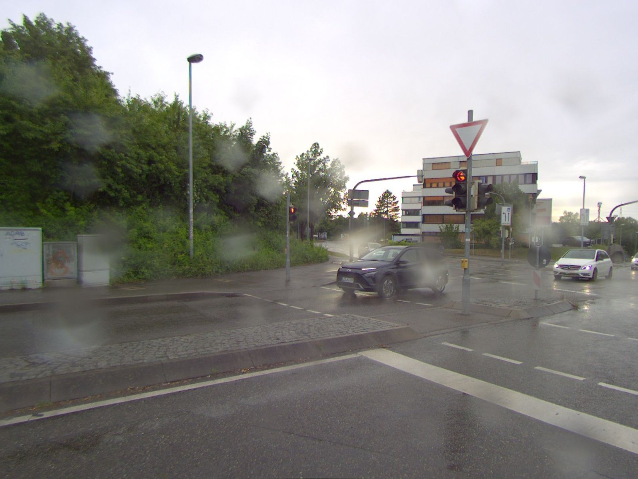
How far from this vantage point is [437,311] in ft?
27.8

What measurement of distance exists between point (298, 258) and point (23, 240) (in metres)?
13.8

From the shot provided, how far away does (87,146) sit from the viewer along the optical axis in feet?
46.2

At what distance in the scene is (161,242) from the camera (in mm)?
14575

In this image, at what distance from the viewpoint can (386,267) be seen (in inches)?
458

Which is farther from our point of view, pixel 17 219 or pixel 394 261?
pixel 17 219

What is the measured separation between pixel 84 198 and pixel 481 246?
179 ft

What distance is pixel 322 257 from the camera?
25.6m

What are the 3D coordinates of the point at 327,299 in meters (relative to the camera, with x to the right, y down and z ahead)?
(0.22, 1.51, 10.17)

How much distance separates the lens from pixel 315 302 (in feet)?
32.2

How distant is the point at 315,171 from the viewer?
48926mm

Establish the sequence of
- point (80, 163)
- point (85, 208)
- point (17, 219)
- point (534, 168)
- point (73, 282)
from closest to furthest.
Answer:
point (73, 282), point (17, 219), point (80, 163), point (85, 208), point (534, 168)

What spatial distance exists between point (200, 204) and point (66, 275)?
10812 millimetres

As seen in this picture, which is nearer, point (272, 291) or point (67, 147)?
point (272, 291)

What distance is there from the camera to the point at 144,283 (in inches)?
485

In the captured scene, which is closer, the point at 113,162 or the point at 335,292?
the point at 335,292

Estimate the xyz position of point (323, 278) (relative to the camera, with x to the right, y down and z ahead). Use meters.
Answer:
(0.18, 1.42, 15.02)

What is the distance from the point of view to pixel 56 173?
13.5m

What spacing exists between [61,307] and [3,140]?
7178mm

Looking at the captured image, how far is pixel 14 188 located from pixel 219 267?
720cm

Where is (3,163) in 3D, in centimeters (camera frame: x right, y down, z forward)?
(-1013, -235, 1265)

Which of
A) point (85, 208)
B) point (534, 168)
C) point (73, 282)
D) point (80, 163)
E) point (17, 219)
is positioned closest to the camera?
point (73, 282)

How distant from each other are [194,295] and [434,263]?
7.49 meters
